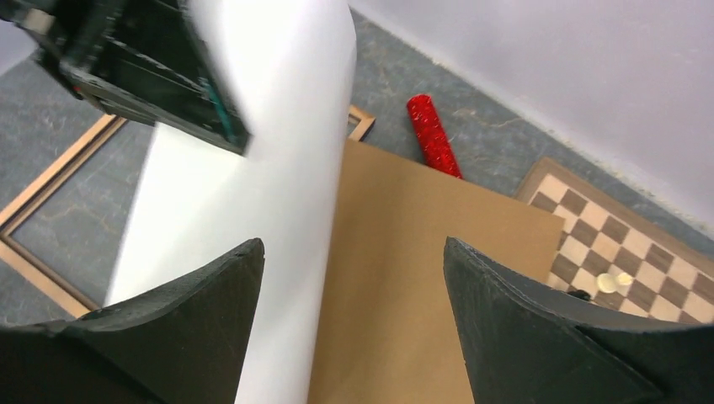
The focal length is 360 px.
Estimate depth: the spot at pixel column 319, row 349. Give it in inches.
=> 17 in
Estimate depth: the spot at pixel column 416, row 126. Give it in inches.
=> 21 in
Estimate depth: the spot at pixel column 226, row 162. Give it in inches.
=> 8 in
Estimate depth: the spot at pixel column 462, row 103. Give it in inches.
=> 23 in
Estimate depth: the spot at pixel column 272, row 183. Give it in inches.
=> 9 in
